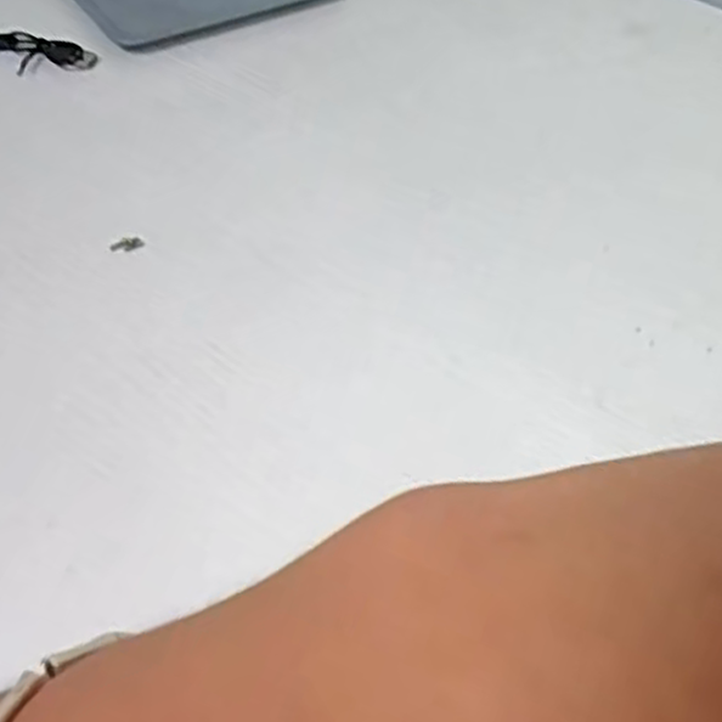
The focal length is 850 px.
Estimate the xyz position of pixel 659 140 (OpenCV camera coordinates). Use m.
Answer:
(0.174, -0.128, 0.486)

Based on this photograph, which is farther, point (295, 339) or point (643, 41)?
point (643, 41)

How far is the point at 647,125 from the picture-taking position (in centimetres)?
49.6

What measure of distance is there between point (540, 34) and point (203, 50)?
0.227m

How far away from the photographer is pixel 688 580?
0.098 m

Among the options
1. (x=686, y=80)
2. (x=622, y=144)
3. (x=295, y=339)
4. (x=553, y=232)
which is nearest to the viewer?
(x=295, y=339)

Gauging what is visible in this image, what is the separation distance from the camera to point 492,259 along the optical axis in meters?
0.419

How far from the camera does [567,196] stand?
0.448 m

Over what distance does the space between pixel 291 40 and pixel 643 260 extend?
0.267 metres

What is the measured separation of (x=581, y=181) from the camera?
1.501ft

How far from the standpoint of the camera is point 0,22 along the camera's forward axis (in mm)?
519

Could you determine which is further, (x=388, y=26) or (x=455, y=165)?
(x=388, y=26)

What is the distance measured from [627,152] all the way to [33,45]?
359 millimetres

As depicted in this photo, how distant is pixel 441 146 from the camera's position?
471mm

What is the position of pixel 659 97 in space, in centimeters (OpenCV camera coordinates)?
(18.7, -16.4, 52.0)

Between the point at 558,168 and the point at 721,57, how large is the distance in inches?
7.44

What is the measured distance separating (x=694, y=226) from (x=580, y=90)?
5.34 inches

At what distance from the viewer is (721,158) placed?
1.554ft

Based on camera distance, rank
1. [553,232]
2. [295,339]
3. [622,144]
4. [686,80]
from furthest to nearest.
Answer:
[686,80] > [622,144] > [553,232] > [295,339]

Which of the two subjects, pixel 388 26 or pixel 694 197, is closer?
pixel 694 197

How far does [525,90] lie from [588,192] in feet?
0.335

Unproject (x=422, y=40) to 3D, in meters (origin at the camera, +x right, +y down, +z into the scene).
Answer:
(0.040, -0.210, 0.545)

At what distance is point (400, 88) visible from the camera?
1.666 ft
